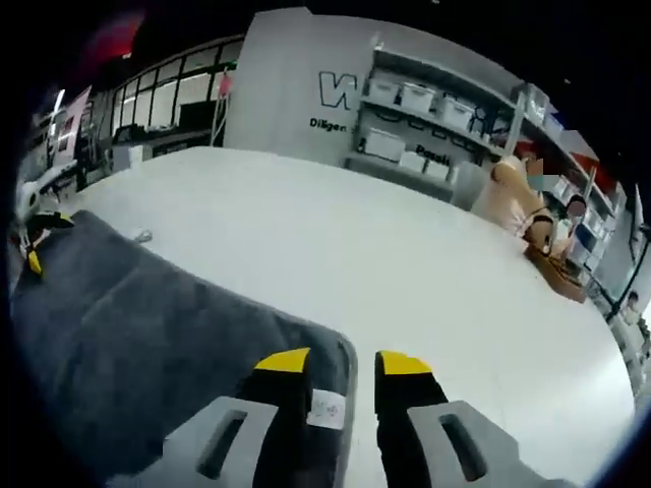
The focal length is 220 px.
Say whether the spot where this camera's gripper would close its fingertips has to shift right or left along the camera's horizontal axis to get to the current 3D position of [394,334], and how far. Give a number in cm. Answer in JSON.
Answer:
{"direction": "right", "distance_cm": 5.0}

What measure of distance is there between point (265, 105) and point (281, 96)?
226 mm

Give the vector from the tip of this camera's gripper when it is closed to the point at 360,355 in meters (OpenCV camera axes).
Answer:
(0.010, 0.042, 0.060)

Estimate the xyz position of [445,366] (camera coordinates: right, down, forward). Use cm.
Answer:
(11.6, 12.3, 18.9)

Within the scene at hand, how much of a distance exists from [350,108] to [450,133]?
1212 mm

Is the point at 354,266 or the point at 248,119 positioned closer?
the point at 354,266

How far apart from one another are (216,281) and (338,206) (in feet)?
1.08

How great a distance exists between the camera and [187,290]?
0.19 meters

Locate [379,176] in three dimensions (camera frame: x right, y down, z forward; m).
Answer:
(0.477, -0.873, 2.317)

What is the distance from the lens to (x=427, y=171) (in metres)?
1.97

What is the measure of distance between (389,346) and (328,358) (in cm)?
6.8

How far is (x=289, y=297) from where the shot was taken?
0.23 metres

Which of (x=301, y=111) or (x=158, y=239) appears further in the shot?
(x=301, y=111)

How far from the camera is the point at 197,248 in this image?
257 millimetres

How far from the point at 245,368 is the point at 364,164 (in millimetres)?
2408

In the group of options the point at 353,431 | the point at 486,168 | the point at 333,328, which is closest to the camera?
the point at 353,431

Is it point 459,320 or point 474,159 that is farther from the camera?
point 474,159

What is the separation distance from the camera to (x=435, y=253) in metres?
0.41

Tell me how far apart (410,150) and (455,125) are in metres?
0.77

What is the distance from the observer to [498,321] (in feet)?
0.87

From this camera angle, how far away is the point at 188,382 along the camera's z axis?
11.8 cm

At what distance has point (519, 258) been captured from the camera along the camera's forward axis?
0.55 metres

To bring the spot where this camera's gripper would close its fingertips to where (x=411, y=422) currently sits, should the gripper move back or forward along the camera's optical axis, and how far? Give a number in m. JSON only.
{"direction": "back", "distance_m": 0.075}

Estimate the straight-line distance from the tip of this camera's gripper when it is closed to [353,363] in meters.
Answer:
0.07

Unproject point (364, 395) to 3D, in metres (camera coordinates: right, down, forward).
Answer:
(0.022, 0.121, 0.152)

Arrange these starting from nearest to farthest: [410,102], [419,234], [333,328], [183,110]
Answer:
[333,328]
[419,234]
[410,102]
[183,110]

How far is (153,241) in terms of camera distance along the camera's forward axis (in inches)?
9.42
